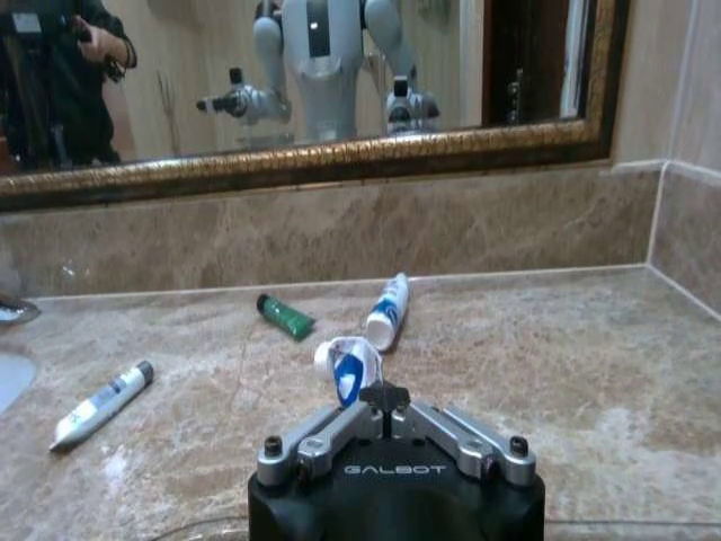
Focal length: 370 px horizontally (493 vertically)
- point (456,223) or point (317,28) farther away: point (317,28)
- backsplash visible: yes
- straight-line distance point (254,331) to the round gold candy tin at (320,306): can't see any round gold candy tin
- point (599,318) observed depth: 49.1 centimeters
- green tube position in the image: (286,318)
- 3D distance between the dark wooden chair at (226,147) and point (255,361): no dark wooden chair in view
